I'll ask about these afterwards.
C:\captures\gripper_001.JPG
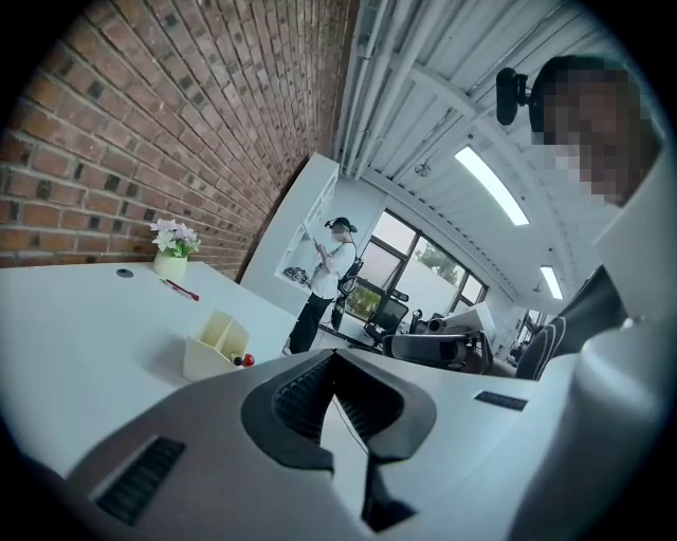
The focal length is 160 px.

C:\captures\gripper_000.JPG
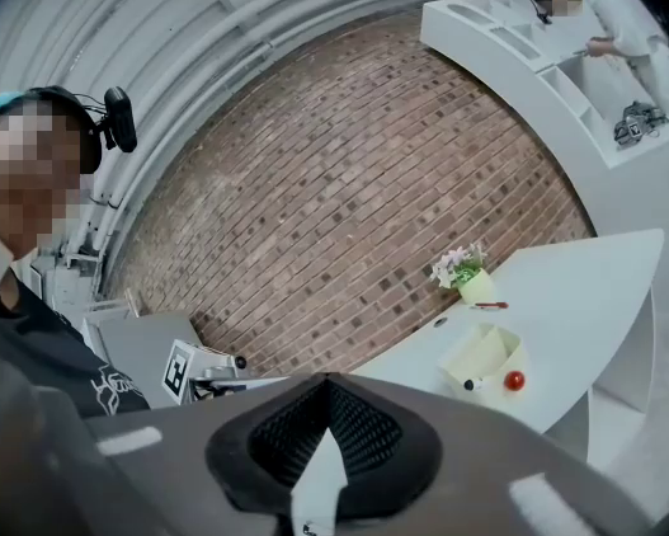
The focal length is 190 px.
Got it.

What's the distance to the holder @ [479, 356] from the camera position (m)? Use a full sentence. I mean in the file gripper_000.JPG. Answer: Relative to the camera, the holder @ [479, 356] sits at a depth of 0.3 m.
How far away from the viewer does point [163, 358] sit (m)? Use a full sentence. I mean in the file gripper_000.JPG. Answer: Along the camera's viewing axis, point [163, 358] is 0.6 m out.
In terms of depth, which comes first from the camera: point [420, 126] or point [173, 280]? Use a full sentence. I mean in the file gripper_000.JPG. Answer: From the camera's viewpoint, the closer of point [420, 126] and point [173, 280] is point [420, 126].
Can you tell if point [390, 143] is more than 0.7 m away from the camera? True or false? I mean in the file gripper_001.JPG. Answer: True.
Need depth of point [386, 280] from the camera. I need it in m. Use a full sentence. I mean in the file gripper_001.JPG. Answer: From where the picture was taken, point [386, 280] is about 2.9 m away.
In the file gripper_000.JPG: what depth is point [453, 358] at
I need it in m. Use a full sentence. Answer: Point [453, 358] is at a depth of 0.3 m.
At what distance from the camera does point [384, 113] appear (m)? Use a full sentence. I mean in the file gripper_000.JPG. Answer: In camera coordinates, point [384, 113] has a depth of 0.8 m.
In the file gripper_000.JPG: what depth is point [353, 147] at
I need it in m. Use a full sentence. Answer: The distance between the lens and point [353, 147] is 0.8 m.
